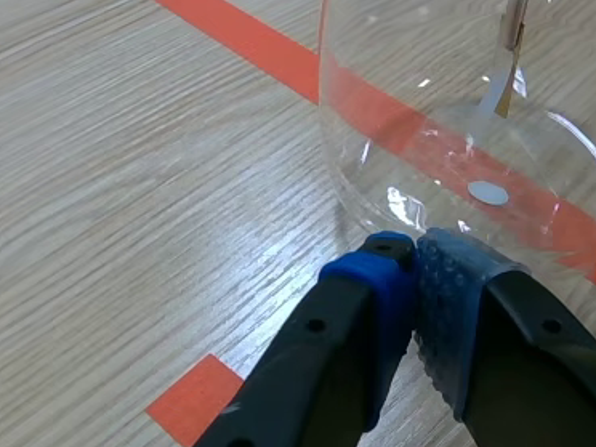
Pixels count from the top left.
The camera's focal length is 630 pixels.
the point at (120, 319) or the point at (120, 82) farther away ... The point at (120, 82).
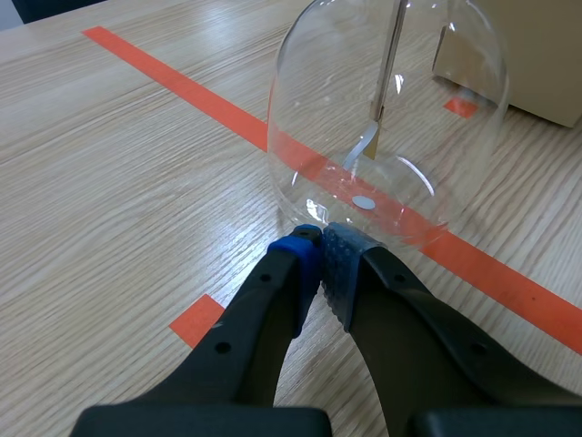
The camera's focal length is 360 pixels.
the point at (487, 305) or the point at (250, 333) farther away ... The point at (487, 305).
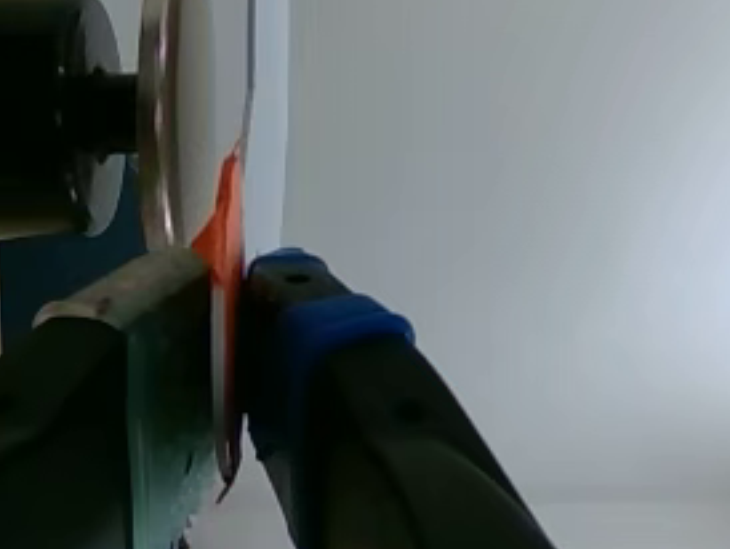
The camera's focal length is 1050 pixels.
the black stopper at pixel (3, 110) or the point at (662, 3) farther away ... The point at (662, 3).
